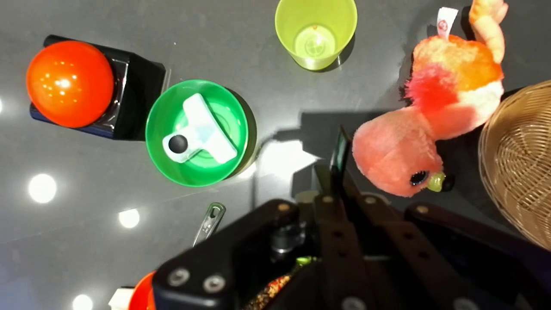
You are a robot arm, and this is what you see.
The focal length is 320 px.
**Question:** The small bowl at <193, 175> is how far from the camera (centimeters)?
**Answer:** 38.7 centimeters

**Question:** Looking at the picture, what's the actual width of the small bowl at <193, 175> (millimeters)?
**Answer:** 129 millimeters

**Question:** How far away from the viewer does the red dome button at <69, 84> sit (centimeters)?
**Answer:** 30.1 centimeters

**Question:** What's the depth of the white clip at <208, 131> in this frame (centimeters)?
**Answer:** 37.3 centimeters

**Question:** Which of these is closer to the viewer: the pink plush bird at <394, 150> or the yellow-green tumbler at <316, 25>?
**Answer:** the pink plush bird

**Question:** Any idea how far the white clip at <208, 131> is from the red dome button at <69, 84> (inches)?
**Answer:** 5.6 inches

